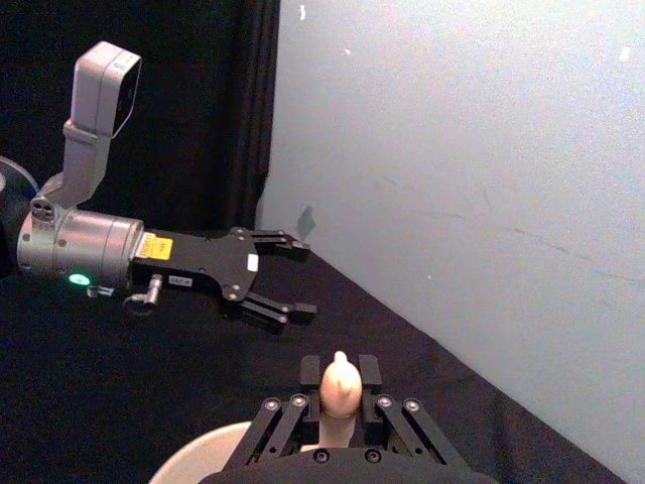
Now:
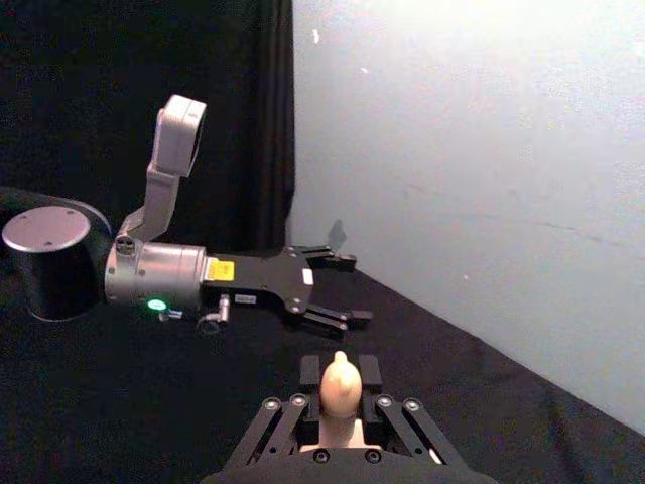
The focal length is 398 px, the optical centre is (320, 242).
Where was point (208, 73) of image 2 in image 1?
[185, 39]
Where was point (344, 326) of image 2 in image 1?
[284, 318]
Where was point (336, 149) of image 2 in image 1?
[312, 133]
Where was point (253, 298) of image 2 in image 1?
[189, 281]
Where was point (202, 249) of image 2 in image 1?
[136, 223]
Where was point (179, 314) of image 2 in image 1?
[110, 291]
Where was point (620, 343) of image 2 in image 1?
[573, 357]
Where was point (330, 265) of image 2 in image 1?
[280, 252]
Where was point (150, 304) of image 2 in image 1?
[72, 278]
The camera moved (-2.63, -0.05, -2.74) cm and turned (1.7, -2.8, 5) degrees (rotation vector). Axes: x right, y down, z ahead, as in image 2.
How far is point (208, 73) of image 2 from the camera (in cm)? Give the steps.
Same point in image 1: (185, 39)
Lens distortion: small
Without the rotation = (185, 39) rotated by (-1.7, 2.8, -5) degrees = (192, 68)
Disparity in x = 192 - 208 = -16 px
Pixels from centre = 192 - 320 = -128 px
Depth = (focal length * move right - pixels from centre * move ahead) / disparity = (398 * (-2.63) - (-128) * (-2.74)) / (-16) = (-1046.74 - 350.72) / (-16) = -1397.46 / (-16) = 87.3 cm
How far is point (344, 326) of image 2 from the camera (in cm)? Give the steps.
Same point in image 1: (284, 318)
Lens distortion: small
Without the rotation = (284, 318) rotated by (-1.7, 2.8, -5) degrees = (311, 332)
Disparity in x = 311 - 344 = -33 px
Pixels from centre = 311 - 320 = -9 px
Depth = (focal length * move right - pixels from centre * move ahead) / disparity = (398 * (-2.63) - (-9) * (-2.74)) / (-33) = (-1046.74 - 24.66) / (-33) = -1071.4 / (-33) = 32.5 cm
